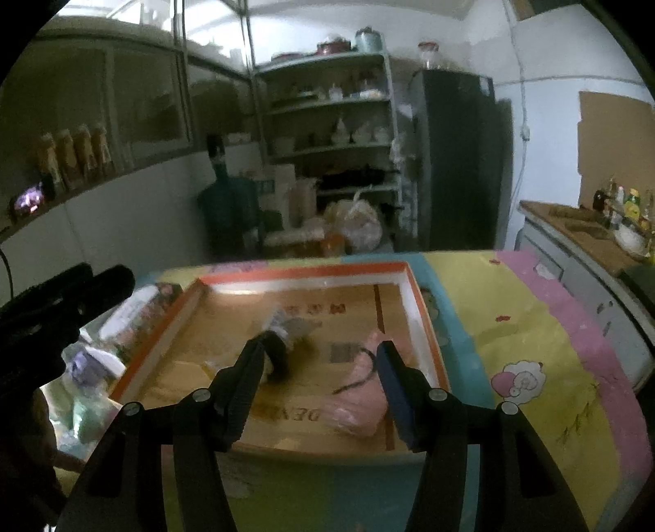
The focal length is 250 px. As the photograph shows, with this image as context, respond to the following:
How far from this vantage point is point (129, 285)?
10.6 centimetres

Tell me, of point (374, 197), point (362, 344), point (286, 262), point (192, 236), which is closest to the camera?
point (362, 344)

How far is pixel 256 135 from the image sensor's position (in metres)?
1.631

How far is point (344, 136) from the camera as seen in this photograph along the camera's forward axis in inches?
64.54

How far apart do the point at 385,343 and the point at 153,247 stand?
86.1 cm

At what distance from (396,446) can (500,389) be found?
104 millimetres

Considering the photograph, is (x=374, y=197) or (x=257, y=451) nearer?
(x=257, y=451)

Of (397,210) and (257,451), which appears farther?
(397,210)

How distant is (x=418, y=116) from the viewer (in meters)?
1.501

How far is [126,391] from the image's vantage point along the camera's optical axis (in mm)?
184

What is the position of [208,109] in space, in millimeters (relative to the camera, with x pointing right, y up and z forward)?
(-677, 1009, 1133)

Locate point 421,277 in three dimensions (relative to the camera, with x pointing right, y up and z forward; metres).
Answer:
(0.136, 0.003, 0.328)

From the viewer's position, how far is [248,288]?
0.346m

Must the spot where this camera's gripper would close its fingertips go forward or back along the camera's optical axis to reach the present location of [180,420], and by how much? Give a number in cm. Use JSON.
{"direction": "back", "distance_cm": 6.9}

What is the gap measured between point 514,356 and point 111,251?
0.875 m

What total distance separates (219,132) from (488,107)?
182.0 centimetres

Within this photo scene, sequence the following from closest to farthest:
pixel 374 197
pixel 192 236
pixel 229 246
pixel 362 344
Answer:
pixel 362 344 → pixel 192 236 → pixel 229 246 → pixel 374 197

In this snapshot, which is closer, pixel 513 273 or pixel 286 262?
pixel 513 273

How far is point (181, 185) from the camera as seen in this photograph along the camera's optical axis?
85.3cm

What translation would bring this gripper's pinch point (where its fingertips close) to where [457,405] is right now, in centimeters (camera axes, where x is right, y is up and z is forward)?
(4.3, -0.5, -6.2)

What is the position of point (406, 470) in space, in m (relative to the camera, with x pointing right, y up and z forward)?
(0.058, -0.131, 0.130)

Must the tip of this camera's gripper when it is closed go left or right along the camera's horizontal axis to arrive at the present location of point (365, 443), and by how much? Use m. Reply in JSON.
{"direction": "right", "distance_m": 0.030}

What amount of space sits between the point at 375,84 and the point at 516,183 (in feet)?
4.457

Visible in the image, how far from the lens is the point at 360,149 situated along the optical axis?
1.863 metres

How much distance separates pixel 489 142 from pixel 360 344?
6.236 ft

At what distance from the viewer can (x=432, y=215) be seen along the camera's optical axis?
168.1cm

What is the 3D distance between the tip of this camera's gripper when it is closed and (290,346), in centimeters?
10.2
